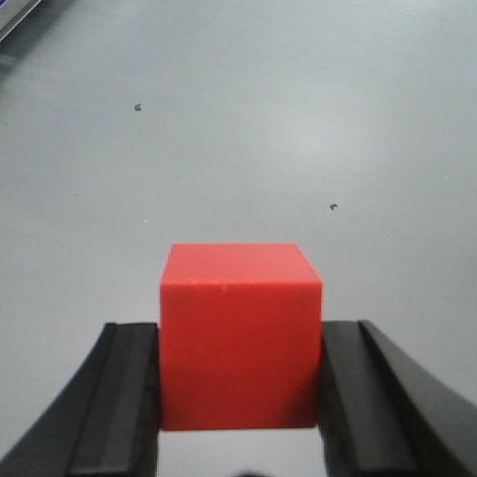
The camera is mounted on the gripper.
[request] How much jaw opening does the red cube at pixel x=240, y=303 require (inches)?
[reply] 1.3 in
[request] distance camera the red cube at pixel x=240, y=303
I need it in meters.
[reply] 0.100 m
